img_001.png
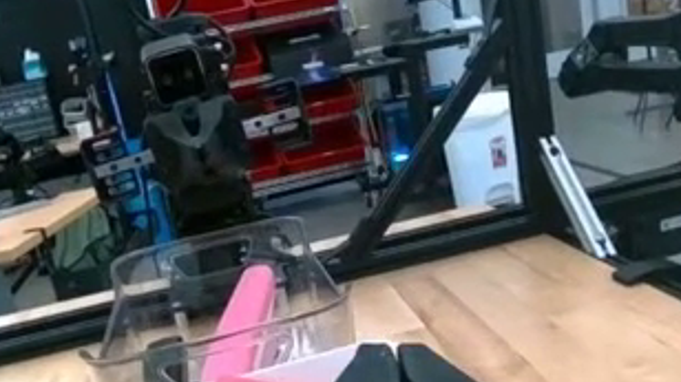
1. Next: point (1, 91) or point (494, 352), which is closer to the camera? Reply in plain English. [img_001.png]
Looks like point (494, 352).
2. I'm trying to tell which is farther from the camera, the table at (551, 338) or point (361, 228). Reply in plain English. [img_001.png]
Farther: point (361, 228)
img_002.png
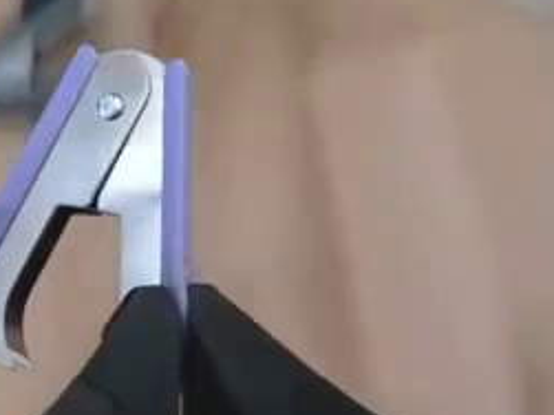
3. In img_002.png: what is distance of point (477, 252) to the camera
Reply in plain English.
Roughly 9.6 in.
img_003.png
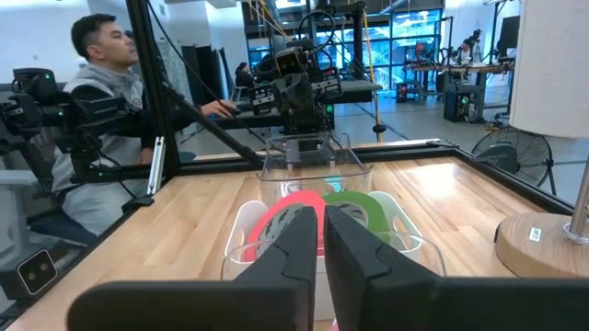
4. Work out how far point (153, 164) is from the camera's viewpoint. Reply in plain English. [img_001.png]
That's 22.5 in.
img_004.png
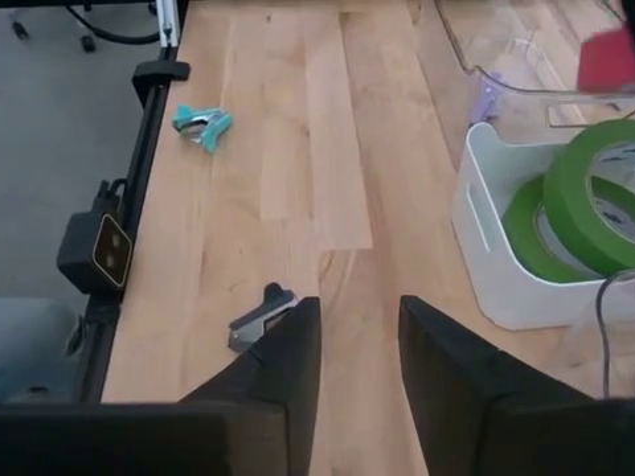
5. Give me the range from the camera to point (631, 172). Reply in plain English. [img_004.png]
Roughly 13.1 in from the viewpoint.
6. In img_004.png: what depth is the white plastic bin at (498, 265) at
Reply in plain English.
10.9 in, roughly.
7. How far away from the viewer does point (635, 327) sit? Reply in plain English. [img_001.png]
Approximately 21.6 in.
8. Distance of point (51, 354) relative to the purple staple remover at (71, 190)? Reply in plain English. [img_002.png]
Around 4.8 in.
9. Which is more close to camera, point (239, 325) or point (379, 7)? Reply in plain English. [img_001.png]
Point (239, 325), by the look of it.
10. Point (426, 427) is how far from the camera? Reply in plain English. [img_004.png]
Point (426, 427) sits about 3.3 in away.
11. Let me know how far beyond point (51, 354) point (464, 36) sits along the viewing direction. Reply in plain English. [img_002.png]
About 1.6 in further away.
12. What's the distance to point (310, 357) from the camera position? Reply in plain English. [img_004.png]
The camera is 3.0 in from point (310, 357).
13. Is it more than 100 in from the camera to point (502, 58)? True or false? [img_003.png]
True
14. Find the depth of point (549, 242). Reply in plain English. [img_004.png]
It's roughly 12.2 in from the lens.
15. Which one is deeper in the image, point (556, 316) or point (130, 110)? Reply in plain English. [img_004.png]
Point (130, 110) is further away.
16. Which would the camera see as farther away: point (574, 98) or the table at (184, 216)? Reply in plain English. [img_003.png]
It would be the table at (184, 216).
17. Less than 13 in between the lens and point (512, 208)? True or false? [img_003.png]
False
